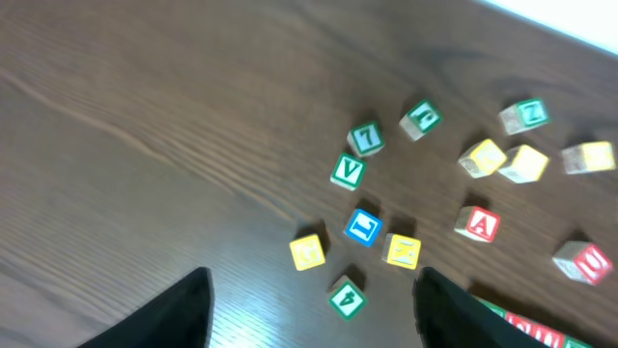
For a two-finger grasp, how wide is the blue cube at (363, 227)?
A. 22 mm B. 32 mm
B

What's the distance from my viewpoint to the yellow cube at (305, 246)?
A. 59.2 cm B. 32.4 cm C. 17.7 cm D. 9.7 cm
B

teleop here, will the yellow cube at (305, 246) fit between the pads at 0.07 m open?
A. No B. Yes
B

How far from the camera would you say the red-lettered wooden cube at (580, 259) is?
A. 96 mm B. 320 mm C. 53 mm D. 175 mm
B

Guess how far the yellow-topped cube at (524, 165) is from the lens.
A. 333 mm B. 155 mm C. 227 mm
A

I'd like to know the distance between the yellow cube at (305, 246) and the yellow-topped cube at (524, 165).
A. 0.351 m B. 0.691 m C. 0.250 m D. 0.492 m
C

